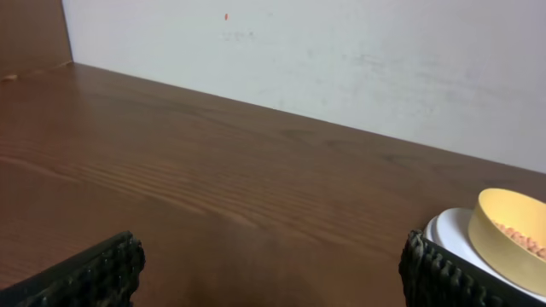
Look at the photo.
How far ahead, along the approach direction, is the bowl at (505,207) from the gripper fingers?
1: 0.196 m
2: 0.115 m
1
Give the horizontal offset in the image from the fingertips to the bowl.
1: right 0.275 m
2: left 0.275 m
1
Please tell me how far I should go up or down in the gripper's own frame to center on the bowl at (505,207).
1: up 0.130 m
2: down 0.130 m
2
